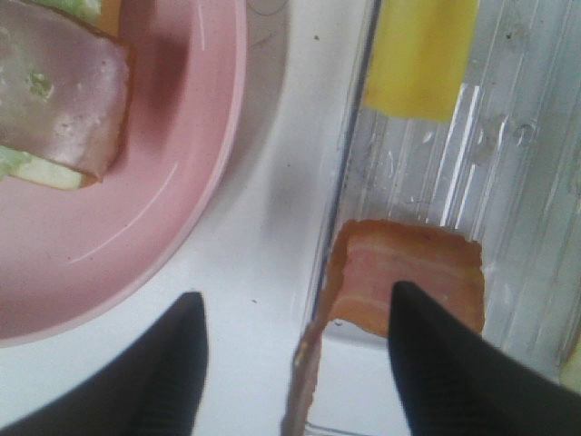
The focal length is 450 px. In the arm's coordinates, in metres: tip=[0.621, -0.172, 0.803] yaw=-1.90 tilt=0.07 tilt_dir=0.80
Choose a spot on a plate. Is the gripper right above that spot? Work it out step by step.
Plate: pixel (79, 250)
Where the gripper would land: (297, 230)
Gap right in the image: about -0.083 m
Gap up in the image: about -0.007 m
Image right, in the arm's axes = (cos(yaw), sin(yaw)) = (cos(-1.90), sin(-1.90)) = (-0.323, -0.946)
Image up, in the arm's axes = (-sin(yaw), cos(yaw)) = (0.946, -0.323)
Move = gap right * image right + gap up * image up = -0.083 * (-0.323, -0.946) + (-0.007) * (0.946, -0.323) = (0.020, 0.081) m
Target = tip + move = (0.621, -0.172) + (0.020, 0.081) = (0.641, -0.091) m
Distance to move = sqrt(0.020^2 + 0.081^2) = 0.083 m
Lined up (within 0.02 m)? 0.083 >= 0.02, so no
